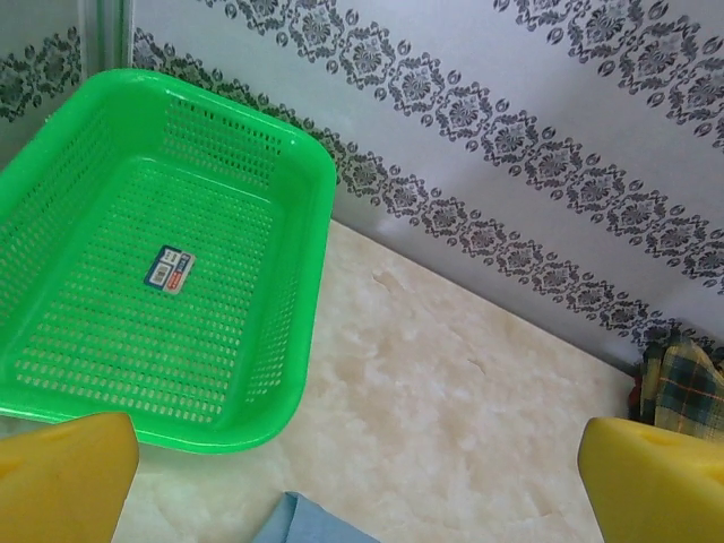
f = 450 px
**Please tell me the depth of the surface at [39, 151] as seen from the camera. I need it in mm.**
Roughly 366 mm.

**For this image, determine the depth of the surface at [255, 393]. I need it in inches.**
Its depth is about 15.5 in.

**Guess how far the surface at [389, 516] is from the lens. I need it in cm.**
Close to 40.9 cm.

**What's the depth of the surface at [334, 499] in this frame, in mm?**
About 398 mm.

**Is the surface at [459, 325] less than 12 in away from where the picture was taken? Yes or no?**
No

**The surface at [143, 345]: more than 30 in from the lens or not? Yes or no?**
No

